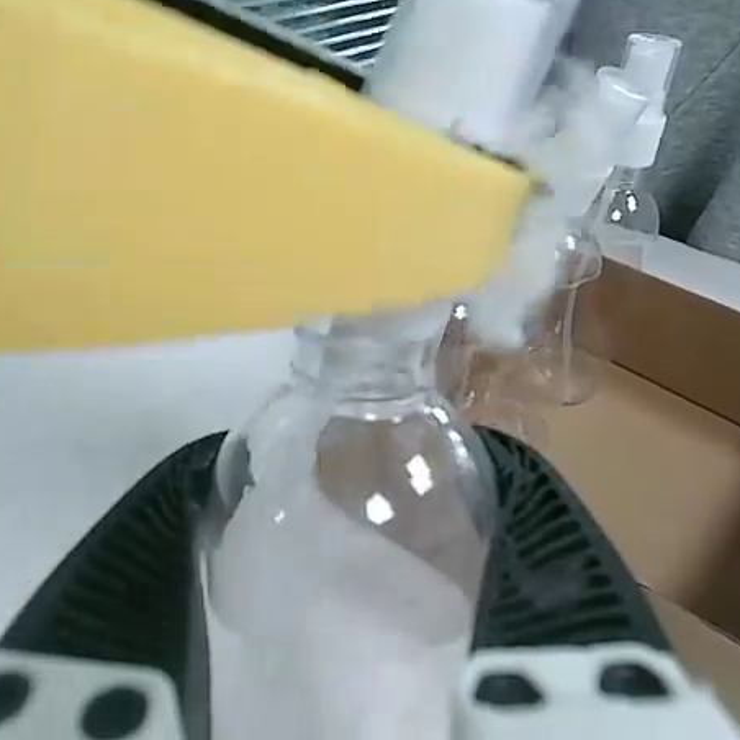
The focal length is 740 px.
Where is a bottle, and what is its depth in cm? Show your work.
Location: (347, 526)
Opposite edges: (202, 523), (493, 523)
Apparent size = 493 - 202 = 291 px
True size: about 4.3 cm
Distance = focal length * true size / apparent size = 740 * 4.3 / 291 = 10.9 cm
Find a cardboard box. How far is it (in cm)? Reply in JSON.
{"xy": [717, 449], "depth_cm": 30.0}
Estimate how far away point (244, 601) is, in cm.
10.4
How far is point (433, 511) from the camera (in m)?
0.104
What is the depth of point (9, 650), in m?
0.078
